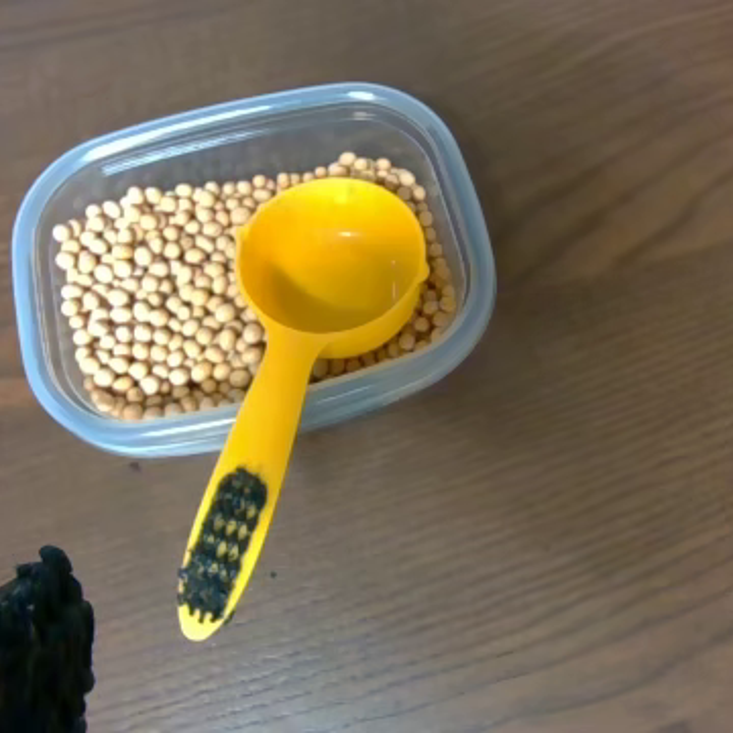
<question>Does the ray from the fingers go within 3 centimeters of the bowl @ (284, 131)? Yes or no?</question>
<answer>No</answer>
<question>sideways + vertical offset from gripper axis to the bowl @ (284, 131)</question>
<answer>4.2 centimeters to the left and 4.8 centimeters up</answer>
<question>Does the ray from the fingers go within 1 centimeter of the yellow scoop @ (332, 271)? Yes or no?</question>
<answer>No</answer>
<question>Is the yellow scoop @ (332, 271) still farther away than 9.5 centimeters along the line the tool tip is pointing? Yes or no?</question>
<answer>Yes</answer>
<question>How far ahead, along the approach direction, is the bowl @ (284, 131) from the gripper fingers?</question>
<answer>18.8 centimeters</answer>
